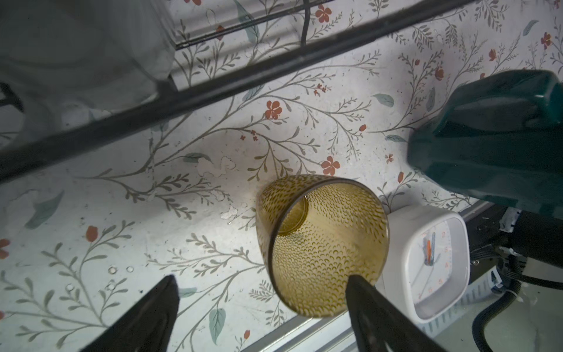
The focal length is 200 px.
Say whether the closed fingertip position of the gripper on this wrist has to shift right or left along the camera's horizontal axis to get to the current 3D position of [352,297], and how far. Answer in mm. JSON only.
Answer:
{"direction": "right", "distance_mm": 39}

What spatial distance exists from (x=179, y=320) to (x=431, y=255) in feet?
0.788

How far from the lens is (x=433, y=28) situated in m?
0.197

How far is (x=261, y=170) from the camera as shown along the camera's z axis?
173mm

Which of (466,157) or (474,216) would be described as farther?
(474,216)

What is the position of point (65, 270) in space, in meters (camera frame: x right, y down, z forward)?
(-0.148, 0.066, 0.143)

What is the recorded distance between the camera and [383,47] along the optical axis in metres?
0.185

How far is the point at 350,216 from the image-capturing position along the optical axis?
13.5 cm

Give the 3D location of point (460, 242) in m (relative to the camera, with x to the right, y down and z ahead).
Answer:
(0.189, 0.062, 0.192)

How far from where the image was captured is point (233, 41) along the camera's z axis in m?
0.153

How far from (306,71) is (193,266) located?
0.606ft

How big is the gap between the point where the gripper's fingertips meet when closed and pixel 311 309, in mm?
34

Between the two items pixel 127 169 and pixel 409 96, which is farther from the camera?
pixel 409 96

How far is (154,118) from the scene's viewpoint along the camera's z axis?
14.6cm

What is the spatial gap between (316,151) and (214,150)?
0.092 m

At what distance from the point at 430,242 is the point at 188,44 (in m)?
0.265

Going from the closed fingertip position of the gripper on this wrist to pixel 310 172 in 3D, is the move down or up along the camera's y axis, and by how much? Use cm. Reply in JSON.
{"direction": "up", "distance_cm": 5.2}

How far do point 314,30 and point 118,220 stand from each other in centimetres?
21.2

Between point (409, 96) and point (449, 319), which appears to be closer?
point (409, 96)

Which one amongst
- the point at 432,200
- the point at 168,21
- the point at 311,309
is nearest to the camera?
the point at 311,309

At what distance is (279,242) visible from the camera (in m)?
0.170

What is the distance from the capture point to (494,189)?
0.140 m

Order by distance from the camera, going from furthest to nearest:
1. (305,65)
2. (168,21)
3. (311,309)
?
(305,65), (168,21), (311,309)

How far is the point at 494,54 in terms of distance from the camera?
0.221m

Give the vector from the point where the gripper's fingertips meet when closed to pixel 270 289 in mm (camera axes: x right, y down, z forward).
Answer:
(3, 53, 94)

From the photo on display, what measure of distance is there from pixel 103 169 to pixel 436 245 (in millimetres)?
294

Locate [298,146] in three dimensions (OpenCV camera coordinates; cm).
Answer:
(2.8, -2.4, 17.9)
